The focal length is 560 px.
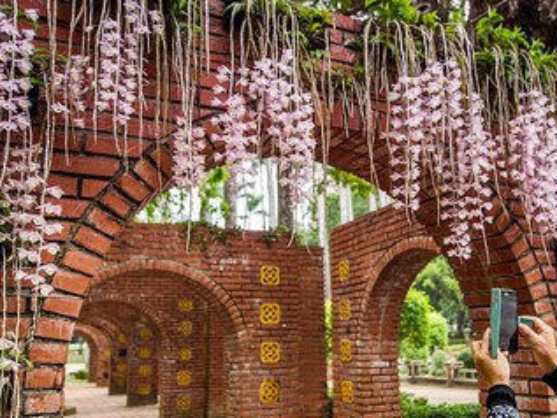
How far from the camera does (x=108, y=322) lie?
56.0 feet

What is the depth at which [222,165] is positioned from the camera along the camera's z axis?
2.49 m

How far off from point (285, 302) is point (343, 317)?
1041 mm

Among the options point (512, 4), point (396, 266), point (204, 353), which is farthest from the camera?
point (204, 353)

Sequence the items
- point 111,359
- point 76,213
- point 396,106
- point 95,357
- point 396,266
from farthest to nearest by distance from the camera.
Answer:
point 95,357, point 111,359, point 396,266, point 396,106, point 76,213

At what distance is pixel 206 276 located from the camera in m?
7.70

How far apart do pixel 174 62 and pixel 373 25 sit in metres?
1.02

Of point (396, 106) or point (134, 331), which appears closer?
point (396, 106)

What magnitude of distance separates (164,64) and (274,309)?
18.5 ft

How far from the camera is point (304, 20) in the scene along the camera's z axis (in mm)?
2578

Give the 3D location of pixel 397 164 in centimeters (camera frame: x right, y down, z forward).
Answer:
(61, -22, 280)

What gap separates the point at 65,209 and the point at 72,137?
27cm

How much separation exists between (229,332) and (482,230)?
5369mm

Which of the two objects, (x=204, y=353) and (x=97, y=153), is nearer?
(x=97, y=153)

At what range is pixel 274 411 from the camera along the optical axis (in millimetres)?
7181

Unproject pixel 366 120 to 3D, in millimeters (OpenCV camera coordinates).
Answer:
(419, -416, 2641)

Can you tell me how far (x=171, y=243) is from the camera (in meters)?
8.53

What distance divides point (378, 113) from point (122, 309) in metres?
12.9

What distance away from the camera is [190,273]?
773cm

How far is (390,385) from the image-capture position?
251 inches

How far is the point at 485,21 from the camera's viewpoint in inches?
113

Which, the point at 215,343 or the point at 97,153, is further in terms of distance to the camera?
the point at 215,343

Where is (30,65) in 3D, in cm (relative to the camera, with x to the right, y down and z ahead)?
(-81, -47, 195)
